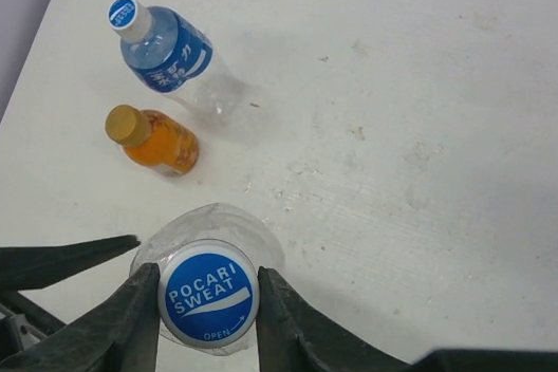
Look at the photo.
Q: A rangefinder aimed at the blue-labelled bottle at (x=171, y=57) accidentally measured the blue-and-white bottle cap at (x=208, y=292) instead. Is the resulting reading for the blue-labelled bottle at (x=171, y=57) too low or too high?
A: too low
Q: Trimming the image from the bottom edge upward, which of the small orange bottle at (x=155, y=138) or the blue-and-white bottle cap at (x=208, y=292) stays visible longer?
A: the small orange bottle
